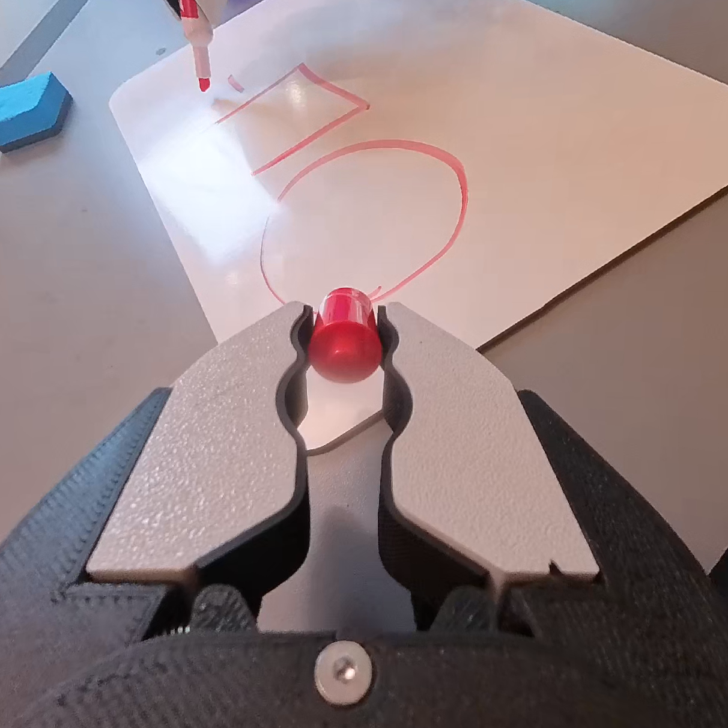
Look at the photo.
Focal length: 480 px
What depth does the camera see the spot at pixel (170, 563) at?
Close to 0.064 meters.
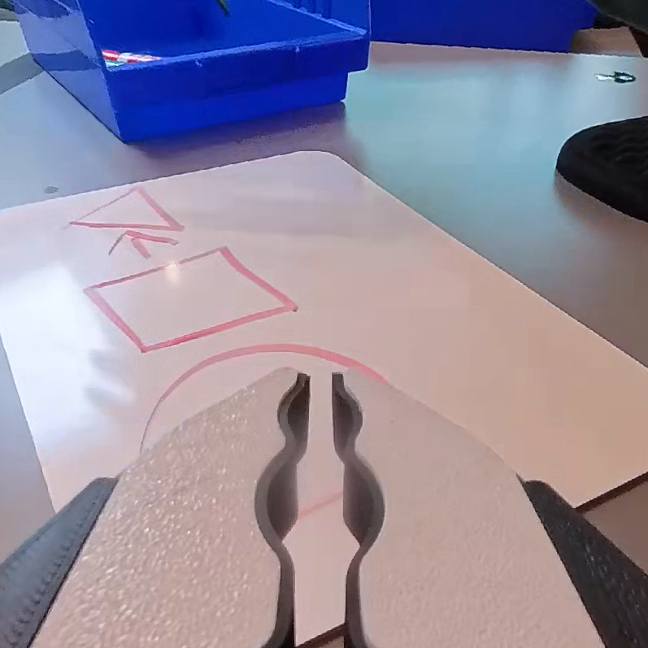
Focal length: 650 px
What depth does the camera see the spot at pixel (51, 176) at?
Close to 0.438 meters.
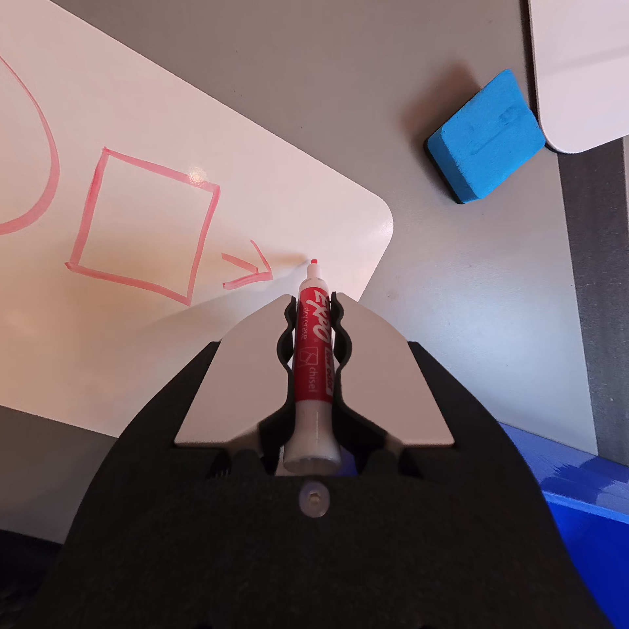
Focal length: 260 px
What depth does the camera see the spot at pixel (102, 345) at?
Close to 0.174 meters.
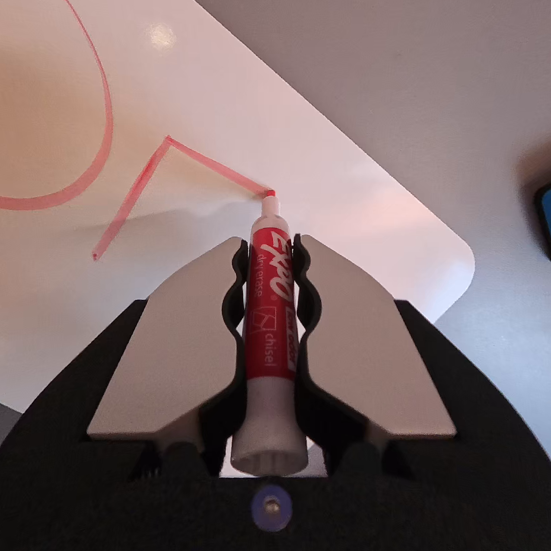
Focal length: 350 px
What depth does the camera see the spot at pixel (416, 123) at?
Close to 0.164 meters.
